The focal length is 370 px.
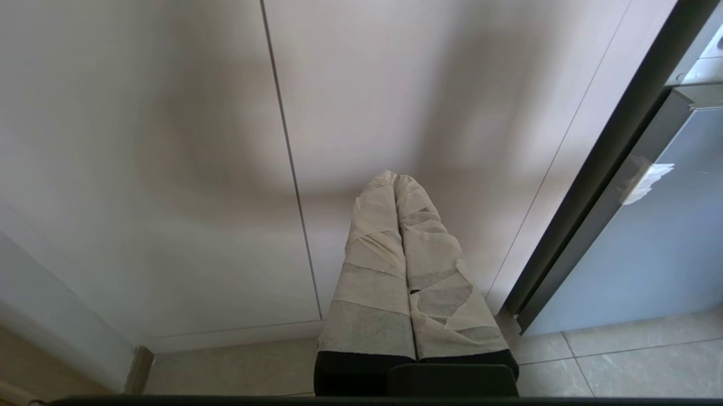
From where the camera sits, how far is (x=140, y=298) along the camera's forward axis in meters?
0.769

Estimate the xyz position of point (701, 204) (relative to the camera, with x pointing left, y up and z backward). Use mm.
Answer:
(-616, 6, -661)

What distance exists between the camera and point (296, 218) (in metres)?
0.658

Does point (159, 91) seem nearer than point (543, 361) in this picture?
Yes

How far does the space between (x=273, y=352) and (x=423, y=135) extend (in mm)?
759

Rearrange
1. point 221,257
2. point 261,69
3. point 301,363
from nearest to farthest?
point 261,69 → point 221,257 → point 301,363

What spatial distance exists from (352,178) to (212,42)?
0.283m

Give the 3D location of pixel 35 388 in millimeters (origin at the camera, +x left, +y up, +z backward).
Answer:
(577, -319, -648)

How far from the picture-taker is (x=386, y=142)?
22.04 inches

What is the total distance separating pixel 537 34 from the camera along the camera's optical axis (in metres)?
0.466

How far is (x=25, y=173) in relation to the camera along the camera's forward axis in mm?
503

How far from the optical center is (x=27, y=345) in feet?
2.073

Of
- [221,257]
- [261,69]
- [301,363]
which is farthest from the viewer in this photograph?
[301,363]

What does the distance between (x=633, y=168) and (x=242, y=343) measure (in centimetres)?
98.4

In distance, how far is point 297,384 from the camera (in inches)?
38.18

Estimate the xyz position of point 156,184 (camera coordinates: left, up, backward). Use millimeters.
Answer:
(309, 36, -552)

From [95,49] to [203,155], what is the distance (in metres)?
0.172

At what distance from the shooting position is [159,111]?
0.466 metres

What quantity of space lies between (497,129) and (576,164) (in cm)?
20.5

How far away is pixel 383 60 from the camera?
46.1 centimetres

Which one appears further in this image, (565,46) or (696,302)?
(696,302)

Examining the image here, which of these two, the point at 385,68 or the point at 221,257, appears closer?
the point at 385,68

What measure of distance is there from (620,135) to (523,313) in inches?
22.98
